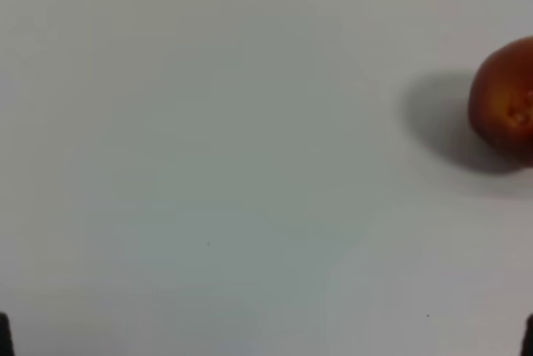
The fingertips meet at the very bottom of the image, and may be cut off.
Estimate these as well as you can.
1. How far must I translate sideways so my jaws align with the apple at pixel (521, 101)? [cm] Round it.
right: 15 cm
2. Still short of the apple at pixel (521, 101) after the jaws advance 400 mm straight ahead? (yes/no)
no
